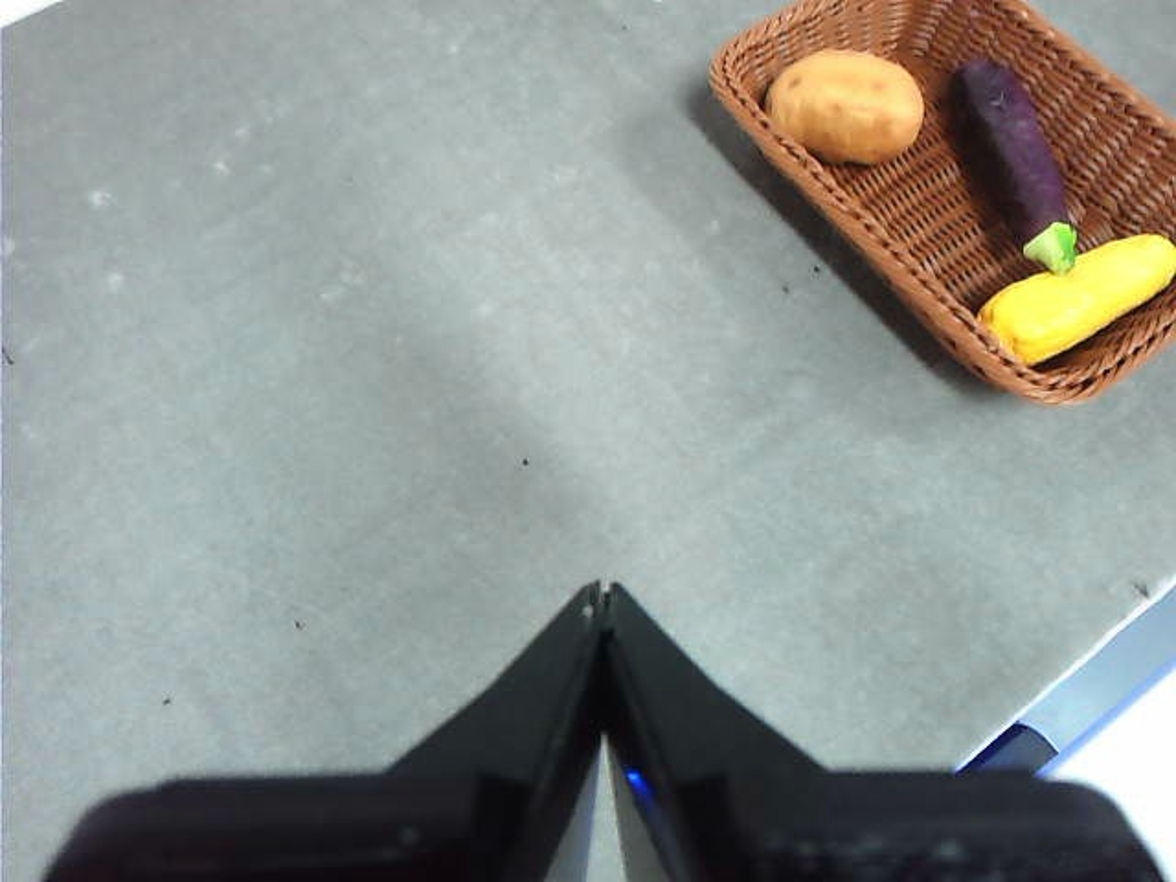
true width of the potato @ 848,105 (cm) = 6.6
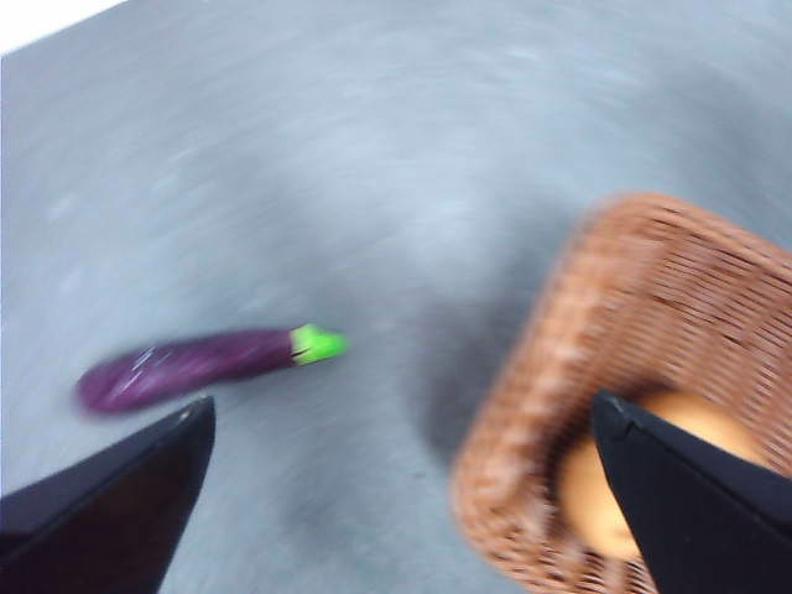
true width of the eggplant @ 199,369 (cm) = 3.2
